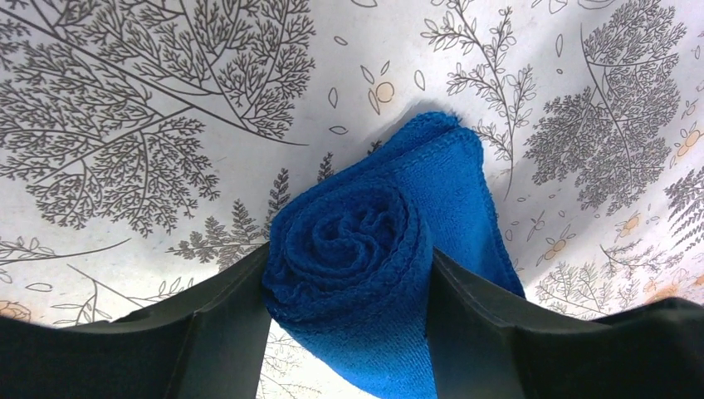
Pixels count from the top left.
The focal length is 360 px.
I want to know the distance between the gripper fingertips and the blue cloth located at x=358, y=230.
2.7 centimeters
